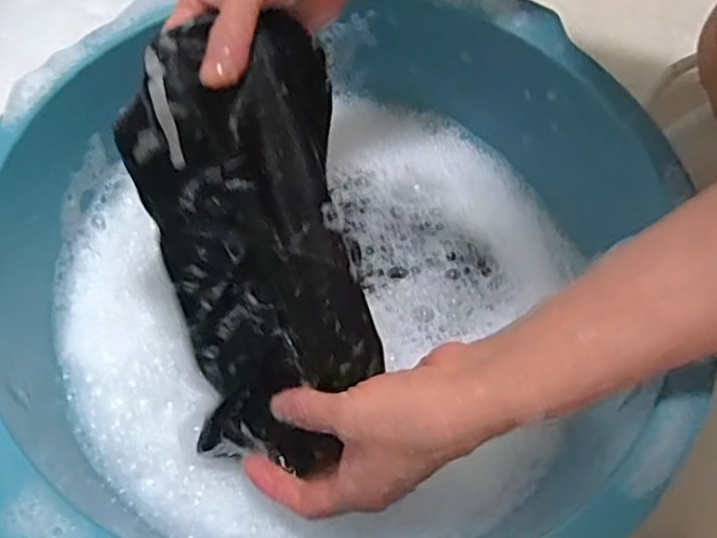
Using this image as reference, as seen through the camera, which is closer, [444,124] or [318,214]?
[318,214]

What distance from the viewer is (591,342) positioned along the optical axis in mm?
278

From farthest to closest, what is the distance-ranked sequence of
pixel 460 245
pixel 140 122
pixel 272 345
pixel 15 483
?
pixel 460 245 → pixel 272 345 → pixel 140 122 → pixel 15 483

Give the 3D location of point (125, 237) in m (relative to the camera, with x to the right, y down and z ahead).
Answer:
(-0.162, -0.022, 0.435)

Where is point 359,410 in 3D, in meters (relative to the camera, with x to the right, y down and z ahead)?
(-0.001, 0.063, 0.294)

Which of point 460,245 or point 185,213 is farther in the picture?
point 460,245

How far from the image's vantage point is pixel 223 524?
35.8 centimetres

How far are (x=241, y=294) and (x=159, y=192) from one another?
7.0 cm

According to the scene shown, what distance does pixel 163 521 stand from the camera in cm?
35.2

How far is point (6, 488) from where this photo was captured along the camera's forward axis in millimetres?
262

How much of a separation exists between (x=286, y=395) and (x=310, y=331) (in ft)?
0.112

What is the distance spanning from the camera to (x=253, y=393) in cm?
36.0

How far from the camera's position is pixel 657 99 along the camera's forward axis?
2.089 ft

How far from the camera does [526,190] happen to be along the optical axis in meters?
0.468

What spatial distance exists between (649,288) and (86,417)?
12.07 inches

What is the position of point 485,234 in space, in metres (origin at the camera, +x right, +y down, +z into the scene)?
(0.086, -0.025, 0.466)

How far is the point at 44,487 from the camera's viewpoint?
0.264 metres

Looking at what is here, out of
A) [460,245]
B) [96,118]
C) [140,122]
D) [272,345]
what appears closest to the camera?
[140,122]

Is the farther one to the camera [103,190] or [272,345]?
[103,190]

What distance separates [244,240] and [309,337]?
0.060 m

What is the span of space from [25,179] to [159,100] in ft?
0.422

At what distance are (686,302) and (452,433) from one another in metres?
0.104

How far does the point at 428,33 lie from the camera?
0.445m
